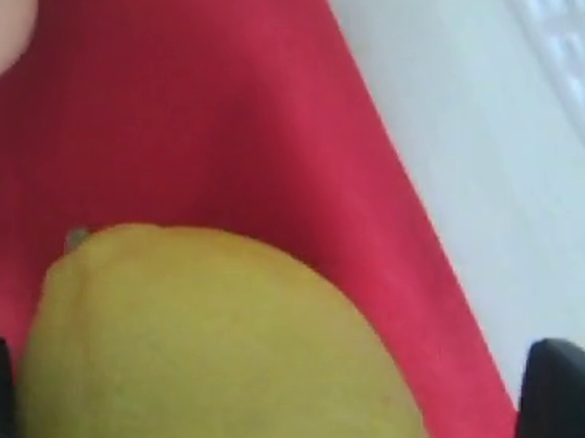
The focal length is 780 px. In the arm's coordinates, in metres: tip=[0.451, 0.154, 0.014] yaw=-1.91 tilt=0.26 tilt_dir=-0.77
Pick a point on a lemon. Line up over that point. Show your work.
Lemon: pixel (220, 414)
Going straight down, the gripper lands at: (274, 395)
Offset right in the picture: about -0.010 m
Offset up in the picture: about 0.006 m, ignoring height (the point only appears below the landing spot because of the viewpoint)
Picture right, in the arm's axes = (cos(yaw), sin(yaw)) = (cos(-1.91), sin(-1.91)) = (-0.333, -0.943)
Picture up, in the arm's axes = (-sin(yaw), cos(yaw)) = (0.943, -0.333)
Move = offset right * picture right + offset up * picture up = -0.010 * (-0.333, -0.943) + 0.006 * (0.943, -0.333) = (0.009, 0.007) m
New position = tip + move = (0.451, 0.154) + (0.009, 0.007) = (0.460, 0.161) m
Distance to move = sqrt(0.009^2 + 0.007^2) = 0.011 m
Lined up before moving (within 0.02 m)? 0.011 < 0.02, so yes
